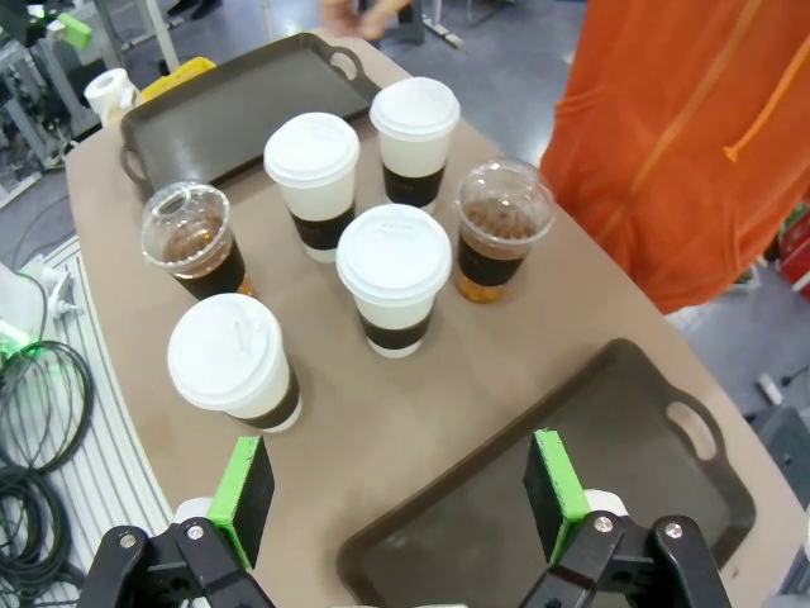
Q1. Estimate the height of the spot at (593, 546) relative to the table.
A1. 14 in

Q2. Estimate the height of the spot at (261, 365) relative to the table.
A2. 7 in

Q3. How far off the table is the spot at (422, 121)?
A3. 6 in

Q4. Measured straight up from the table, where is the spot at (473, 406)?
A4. 0 in

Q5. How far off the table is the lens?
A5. 18 in

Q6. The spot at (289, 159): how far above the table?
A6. 9 in

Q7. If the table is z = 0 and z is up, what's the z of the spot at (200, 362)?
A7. 7 in

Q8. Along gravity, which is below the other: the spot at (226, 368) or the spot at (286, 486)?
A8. the spot at (286, 486)

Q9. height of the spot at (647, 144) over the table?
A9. 5 in

